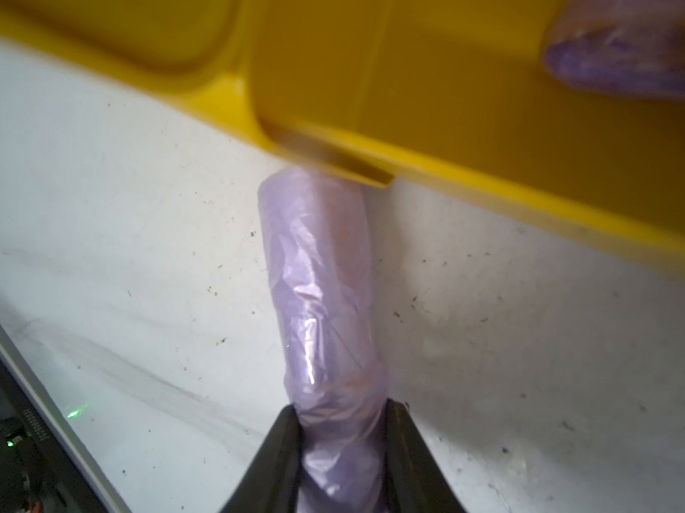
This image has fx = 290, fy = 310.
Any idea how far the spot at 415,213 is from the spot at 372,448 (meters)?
0.068m.
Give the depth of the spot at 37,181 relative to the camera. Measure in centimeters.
20.0cm.
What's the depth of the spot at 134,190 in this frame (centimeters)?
15.9cm.
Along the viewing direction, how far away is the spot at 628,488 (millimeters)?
82mm.
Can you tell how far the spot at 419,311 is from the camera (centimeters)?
10.1cm.
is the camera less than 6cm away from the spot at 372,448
No.
